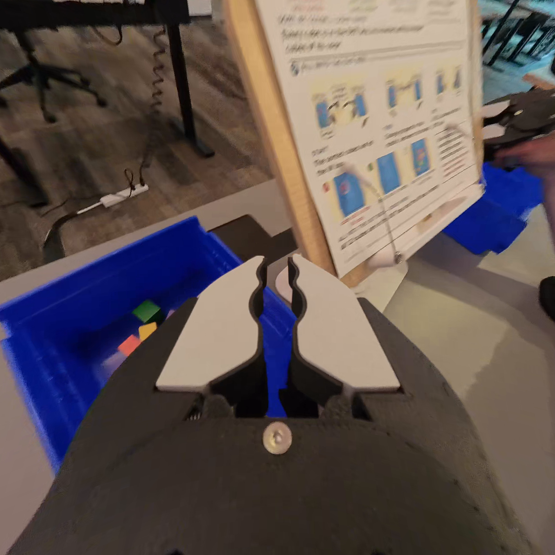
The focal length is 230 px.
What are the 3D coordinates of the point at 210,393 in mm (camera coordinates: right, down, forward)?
(-18, 31, 62)

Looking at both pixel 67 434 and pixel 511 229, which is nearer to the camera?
pixel 67 434

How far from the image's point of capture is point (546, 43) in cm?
448.3

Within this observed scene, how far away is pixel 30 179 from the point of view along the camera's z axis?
132.0cm

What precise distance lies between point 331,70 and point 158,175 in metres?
1.693

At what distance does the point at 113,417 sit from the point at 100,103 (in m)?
2.651

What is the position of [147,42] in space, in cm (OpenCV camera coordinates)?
(-150.5, -272.3, 271.4)

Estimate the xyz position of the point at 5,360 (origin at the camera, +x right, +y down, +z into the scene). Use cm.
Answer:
(-32.3, 9.9, 27.7)

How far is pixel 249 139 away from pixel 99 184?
1.147 m

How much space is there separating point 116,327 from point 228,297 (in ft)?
0.975

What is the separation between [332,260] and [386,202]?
8.2 cm

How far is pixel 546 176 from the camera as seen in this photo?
1.240 ft

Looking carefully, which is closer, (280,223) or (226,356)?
(226,356)

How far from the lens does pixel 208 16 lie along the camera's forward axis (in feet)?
11.249

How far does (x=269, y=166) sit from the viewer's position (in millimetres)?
1765

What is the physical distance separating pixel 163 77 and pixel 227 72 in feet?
2.351

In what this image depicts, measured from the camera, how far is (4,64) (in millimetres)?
2014

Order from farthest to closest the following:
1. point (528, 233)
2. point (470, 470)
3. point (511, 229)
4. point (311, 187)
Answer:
point (528, 233) > point (511, 229) > point (311, 187) > point (470, 470)

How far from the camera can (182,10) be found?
1051mm

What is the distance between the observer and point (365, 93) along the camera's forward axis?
186 mm

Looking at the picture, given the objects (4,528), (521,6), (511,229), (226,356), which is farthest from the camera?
(521,6)

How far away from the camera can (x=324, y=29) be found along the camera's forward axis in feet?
0.518

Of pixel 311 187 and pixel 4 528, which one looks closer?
pixel 311 187
